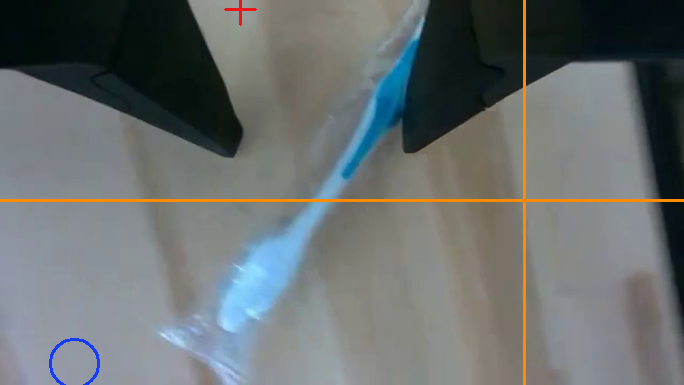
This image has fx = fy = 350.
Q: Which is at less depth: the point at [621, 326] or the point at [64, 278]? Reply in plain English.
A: The point at [64, 278], it seems.
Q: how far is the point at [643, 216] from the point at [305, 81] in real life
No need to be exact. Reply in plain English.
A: Just about 5 inches.
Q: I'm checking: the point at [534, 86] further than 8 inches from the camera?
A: No
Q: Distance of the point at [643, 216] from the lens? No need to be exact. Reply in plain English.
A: Approximately 4 inches.
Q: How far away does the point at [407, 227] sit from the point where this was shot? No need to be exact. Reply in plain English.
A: Roughly 4 inches.
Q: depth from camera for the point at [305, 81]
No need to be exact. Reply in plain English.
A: Estimated at 4 inches.
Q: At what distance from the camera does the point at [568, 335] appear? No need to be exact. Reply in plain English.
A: That's 4 inches.
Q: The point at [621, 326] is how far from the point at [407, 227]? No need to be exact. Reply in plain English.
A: ~3 inches
